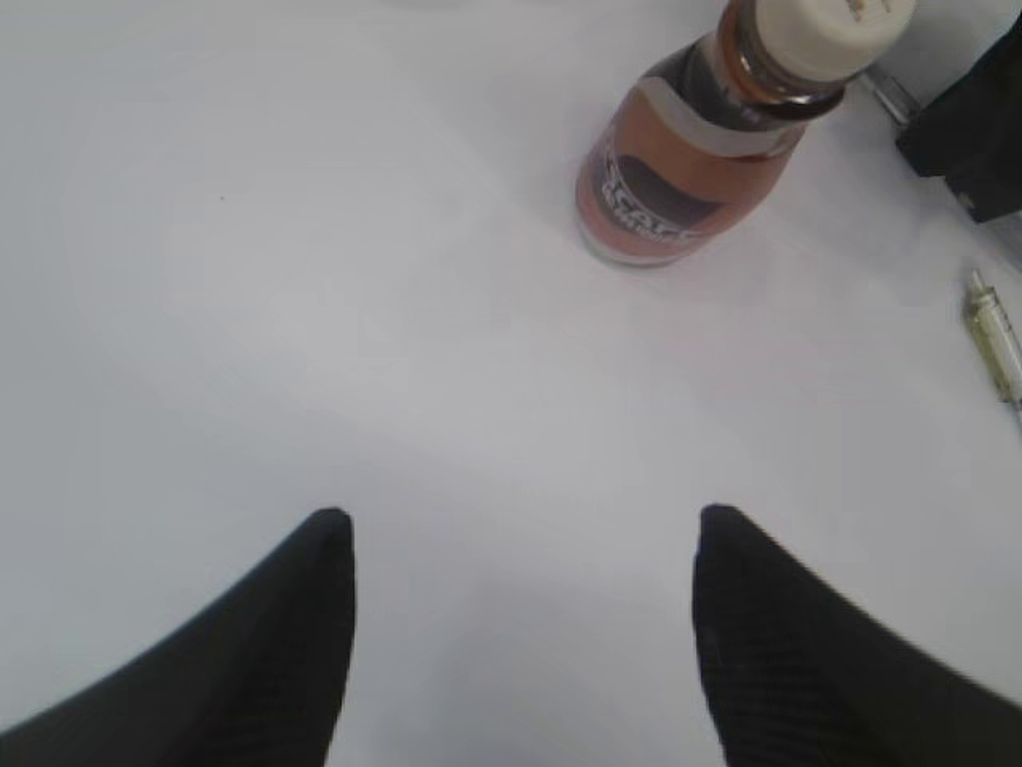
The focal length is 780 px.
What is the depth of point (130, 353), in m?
0.289
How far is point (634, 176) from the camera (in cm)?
24.8
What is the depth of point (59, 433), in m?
0.283
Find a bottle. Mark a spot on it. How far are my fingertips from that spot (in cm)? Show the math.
Where the fingertips would meet: pixel (526, 565), depth ≈ 12.0 cm
Bottle: pixel (703, 144), depth ≈ 21.9 cm
Ahead = object depth − fingertip depth = 21.9 − 12.0 = 9.9 cm
Right of the fingertips ≈ 5.1 cm
Down from the fingertips ≈ -9.1 cm
Distance = √(ahead² + right² + down²) = √(9.9² + 5.1² + (-9.1)²) = 14.4 cm
